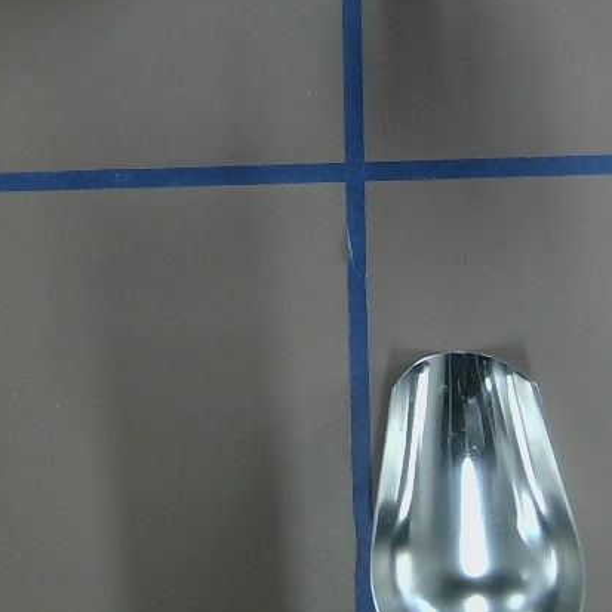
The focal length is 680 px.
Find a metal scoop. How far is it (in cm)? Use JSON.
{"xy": [477, 550], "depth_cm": 33.1}
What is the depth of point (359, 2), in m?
0.35
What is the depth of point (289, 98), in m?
0.35
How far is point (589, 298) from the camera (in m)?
0.35
